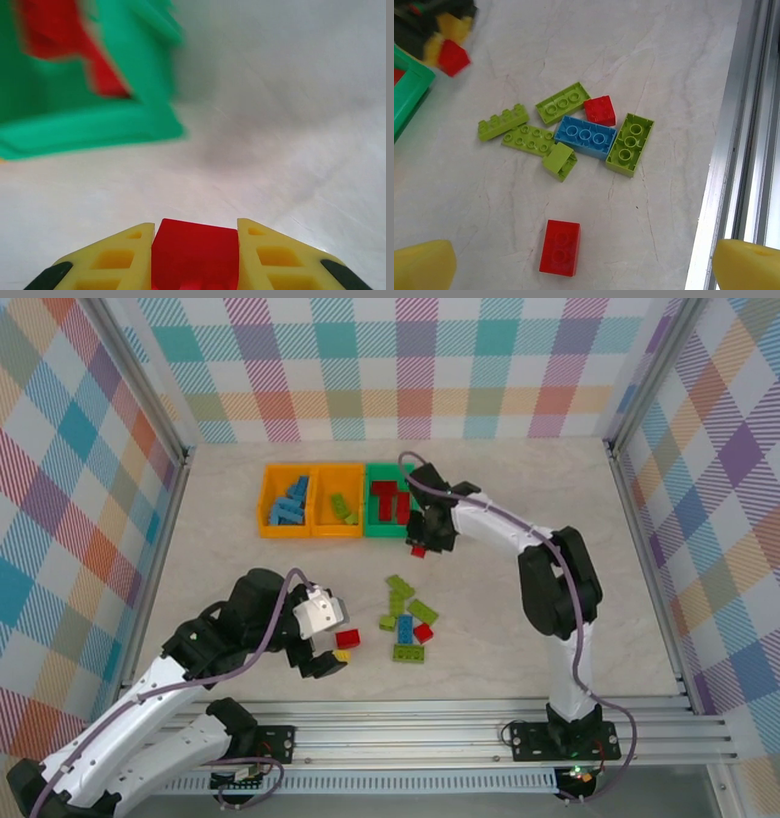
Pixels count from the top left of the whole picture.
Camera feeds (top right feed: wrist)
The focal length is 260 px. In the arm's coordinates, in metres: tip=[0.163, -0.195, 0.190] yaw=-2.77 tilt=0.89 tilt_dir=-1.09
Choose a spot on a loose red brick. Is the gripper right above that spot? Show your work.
Loose red brick: pixel (560, 247)
Going straight down, the gripper lands at: (607, 267)
Gap right in the picture ≈ -0.043 m
Gap up in the picture ≈ 0.017 m
Picture right, in the arm's axes = (cos(yaw), sin(yaw)) = (cos(-2.77), sin(-2.77)) = (-0.932, -0.363)
Picture up, in the arm's axes = (-sin(yaw), cos(yaw)) = (0.363, -0.932)
Move = gap right × picture right + gap up × picture up = -0.043 × (-0.932, -0.363) + 0.017 × (0.363, -0.932) = (0.046, 0.000) m
New position = tip + move = (0.163, -0.195) + (0.046, 0.000) = (0.209, -0.195) m
Length of the move = √(0.046² + 0.000²) = 0.046 m
Lined up (within 0.02 m)? 0.046 ≥ 0.02, so no
